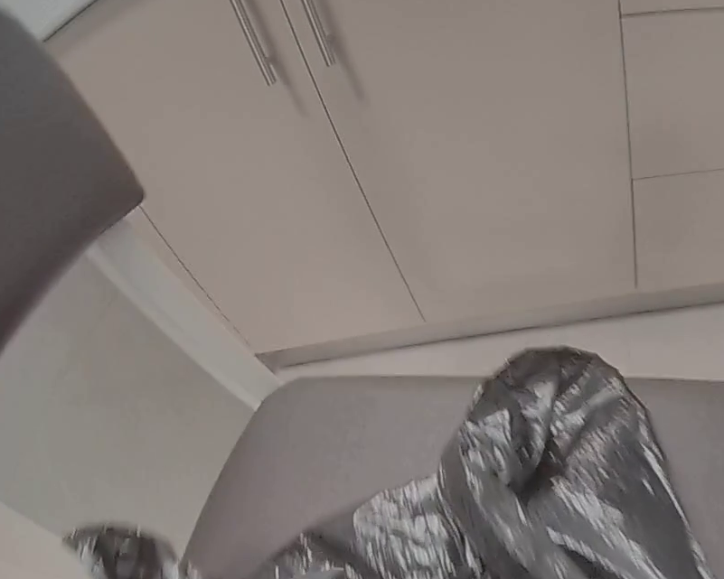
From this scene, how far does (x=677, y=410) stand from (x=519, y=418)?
3.74 inches

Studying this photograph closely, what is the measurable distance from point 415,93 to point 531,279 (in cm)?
34.3

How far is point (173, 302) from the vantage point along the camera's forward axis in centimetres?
34.0

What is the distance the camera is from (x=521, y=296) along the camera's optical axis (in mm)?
751

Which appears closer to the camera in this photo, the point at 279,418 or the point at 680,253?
the point at 279,418

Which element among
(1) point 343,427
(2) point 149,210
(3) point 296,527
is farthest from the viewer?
(2) point 149,210

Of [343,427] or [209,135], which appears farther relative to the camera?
[209,135]

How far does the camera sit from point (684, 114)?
479 mm

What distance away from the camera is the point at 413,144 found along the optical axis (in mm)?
622

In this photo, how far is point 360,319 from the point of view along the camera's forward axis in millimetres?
871

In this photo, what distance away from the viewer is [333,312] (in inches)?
34.36

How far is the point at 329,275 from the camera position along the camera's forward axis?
0.813 metres

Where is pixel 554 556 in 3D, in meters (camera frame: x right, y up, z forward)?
(0.064, -0.098, 0.143)

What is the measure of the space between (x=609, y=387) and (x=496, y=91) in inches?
18.05

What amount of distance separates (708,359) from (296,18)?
806mm

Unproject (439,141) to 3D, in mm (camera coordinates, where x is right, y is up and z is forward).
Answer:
(93, 196, 611)

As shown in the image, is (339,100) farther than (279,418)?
Yes

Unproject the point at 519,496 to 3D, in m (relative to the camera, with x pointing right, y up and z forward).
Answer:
(0.059, -0.083, 0.168)

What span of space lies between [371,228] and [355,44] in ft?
0.872

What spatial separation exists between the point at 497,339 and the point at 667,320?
0.340 meters

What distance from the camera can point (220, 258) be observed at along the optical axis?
84.2 centimetres

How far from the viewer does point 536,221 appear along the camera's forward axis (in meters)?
0.649

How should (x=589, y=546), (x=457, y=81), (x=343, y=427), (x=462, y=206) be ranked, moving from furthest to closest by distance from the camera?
(x=462, y=206), (x=457, y=81), (x=343, y=427), (x=589, y=546)
